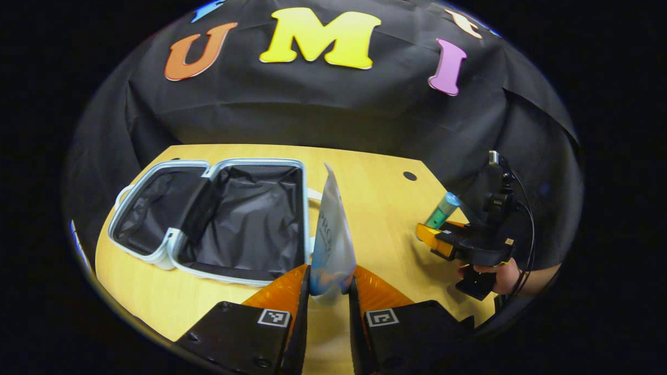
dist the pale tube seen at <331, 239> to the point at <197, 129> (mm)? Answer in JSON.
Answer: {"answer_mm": 693}
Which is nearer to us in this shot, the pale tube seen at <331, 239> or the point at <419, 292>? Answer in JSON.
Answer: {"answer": "pale tube seen at <331, 239>"}
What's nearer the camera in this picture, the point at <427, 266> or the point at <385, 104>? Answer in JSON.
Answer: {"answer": "point at <427, 266>"}
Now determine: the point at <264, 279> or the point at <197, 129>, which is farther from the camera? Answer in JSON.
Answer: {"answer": "point at <197, 129>"}
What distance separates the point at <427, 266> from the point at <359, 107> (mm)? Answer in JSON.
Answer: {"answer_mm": 532}
